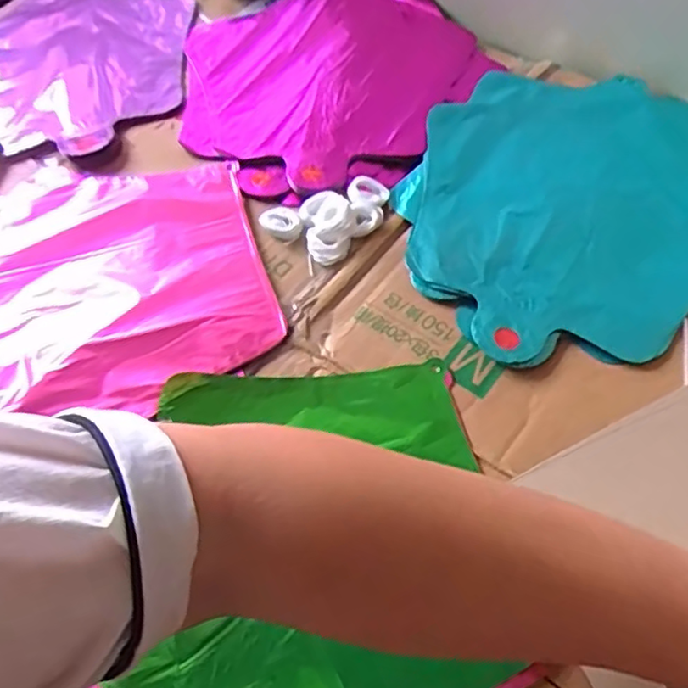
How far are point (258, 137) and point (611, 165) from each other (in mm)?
262

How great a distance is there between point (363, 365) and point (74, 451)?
8.84 inches

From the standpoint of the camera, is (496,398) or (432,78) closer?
(496,398)

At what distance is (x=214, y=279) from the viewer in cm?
43.8

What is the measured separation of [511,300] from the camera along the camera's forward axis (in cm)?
41.2

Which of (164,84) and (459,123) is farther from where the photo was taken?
(164,84)

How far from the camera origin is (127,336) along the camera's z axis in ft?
1.365

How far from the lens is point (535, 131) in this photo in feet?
1.651

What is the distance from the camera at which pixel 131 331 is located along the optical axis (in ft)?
1.369

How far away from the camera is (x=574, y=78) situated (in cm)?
54.5

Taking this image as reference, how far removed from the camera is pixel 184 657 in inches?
12.64

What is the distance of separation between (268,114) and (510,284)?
0.234 m

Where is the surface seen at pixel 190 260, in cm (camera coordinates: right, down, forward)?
(-10.6, -5.7, 44.6)

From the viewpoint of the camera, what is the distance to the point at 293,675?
31.6 cm

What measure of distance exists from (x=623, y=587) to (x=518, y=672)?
100mm

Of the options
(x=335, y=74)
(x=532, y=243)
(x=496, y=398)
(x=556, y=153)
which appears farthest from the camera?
(x=335, y=74)

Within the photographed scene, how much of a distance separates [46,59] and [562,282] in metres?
0.485

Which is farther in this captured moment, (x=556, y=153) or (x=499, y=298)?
(x=556, y=153)

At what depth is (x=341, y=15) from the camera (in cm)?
60.6

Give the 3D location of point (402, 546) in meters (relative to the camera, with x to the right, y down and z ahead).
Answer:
(0.019, 0.068, 0.214)

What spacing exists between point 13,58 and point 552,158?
0.486m

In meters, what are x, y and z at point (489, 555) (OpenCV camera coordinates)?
(0.050, 0.073, 0.222)

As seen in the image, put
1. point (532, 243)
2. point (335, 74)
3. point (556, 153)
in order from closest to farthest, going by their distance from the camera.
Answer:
point (532, 243)
point (556, 153)
point (335, 74)
